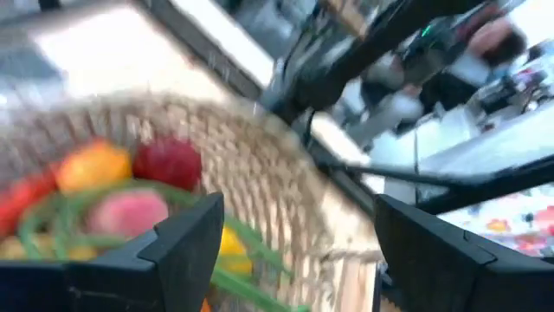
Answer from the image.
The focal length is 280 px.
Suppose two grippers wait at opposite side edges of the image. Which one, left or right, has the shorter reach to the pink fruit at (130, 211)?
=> left
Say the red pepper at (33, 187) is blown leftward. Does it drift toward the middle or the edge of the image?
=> the edge
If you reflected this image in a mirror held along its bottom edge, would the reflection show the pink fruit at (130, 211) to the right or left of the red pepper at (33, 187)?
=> right
